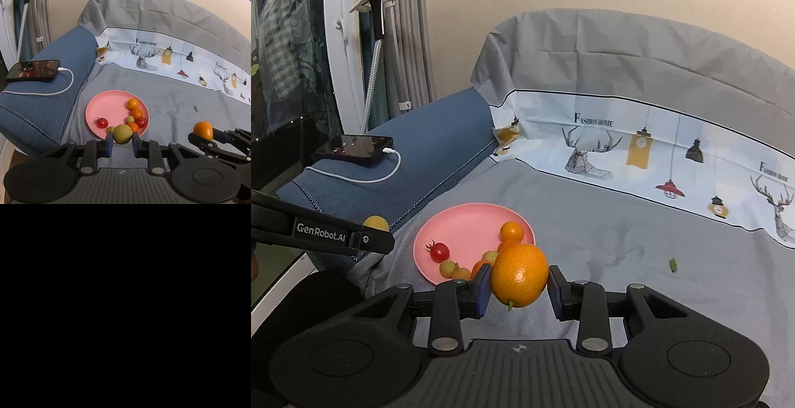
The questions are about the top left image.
What is the distance between point [179, 183] and the seemingly green fruit at pixel [122, 134], measured point to point? Use centimeters. Roughly is fine. Return JSON.
=> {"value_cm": 10}
What is the distance between point [90, 39] and point [73, 152], measured point to point? Use centimeters. Roughly is fine. Return JSON.
=> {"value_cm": 55}
What is the distance between point [207, 51] and point [153, 135], measured point to point? Use centimeters. Roughly is fine. Return JSON.
=> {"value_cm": 70}
What is the distance between point [142, 86] and point [72, 122], measured point to point? Use centimeters. Roughly is fine. Return JSON.
=> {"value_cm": 32}
Can you tell how far the seemingly green fruit at pixel [122, 134] is from the camera? Use centimeters. Roughly is fine. Return JSON.
=> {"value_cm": 14}
